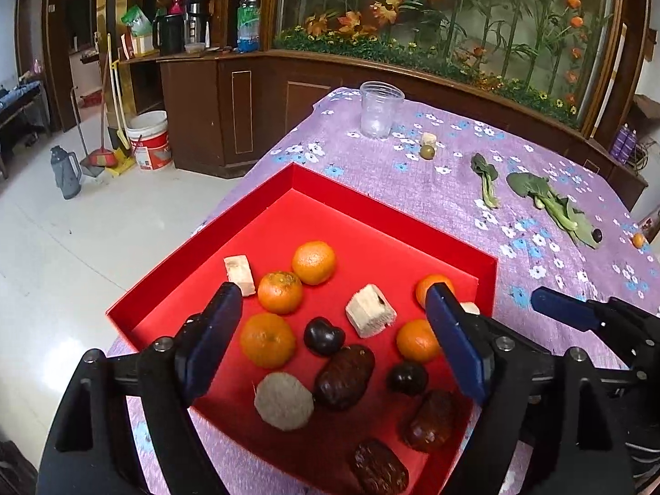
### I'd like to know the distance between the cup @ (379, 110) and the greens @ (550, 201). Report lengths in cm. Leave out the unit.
33.5

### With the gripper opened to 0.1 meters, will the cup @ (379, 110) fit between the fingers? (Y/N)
Y.

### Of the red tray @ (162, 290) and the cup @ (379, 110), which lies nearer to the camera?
red tray

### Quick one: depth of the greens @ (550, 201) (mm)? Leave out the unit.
373

